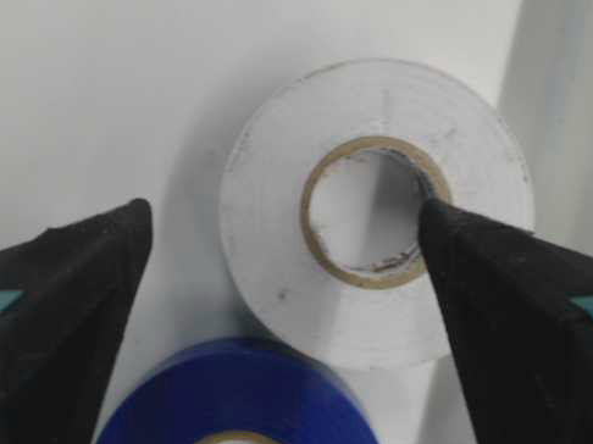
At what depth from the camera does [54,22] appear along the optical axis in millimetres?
205

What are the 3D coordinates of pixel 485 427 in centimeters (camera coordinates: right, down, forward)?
(3.2, 3.4, 13.5)

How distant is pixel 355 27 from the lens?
208mm

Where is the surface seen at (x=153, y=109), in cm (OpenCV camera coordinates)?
(-3.8, -3.0, 20.6)

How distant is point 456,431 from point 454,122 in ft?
0.266

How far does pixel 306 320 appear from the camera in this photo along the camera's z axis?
0.190 meters

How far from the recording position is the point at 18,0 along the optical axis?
206 millimetres

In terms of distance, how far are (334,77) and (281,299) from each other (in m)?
0.055

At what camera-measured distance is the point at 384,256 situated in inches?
8.19

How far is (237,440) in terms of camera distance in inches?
7.45

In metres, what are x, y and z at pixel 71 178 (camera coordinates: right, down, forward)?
(-0.060, -0.012, 0.205)

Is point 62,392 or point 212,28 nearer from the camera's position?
point 62,392

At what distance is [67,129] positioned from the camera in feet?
0.672

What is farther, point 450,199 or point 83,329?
point 450,199

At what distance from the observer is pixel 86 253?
124 millimetres

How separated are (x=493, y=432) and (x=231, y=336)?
9.1cm

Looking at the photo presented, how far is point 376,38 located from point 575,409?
5.10 inches

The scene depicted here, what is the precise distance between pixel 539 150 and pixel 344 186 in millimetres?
51

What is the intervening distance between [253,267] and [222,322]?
0.026 m

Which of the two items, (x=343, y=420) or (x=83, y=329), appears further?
(x=343, y=420)

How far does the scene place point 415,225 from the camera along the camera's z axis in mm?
208
